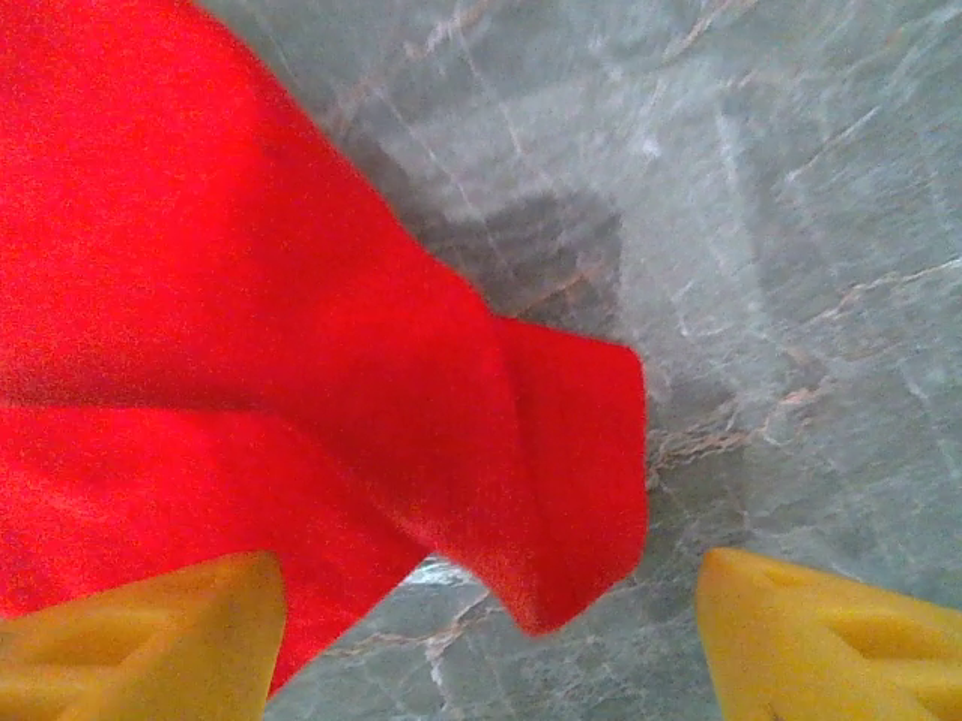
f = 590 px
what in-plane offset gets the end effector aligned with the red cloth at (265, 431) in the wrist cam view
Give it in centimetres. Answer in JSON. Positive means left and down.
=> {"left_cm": 4.2, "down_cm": -1.2}
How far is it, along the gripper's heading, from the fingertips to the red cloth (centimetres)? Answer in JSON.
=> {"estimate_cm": 2.4}
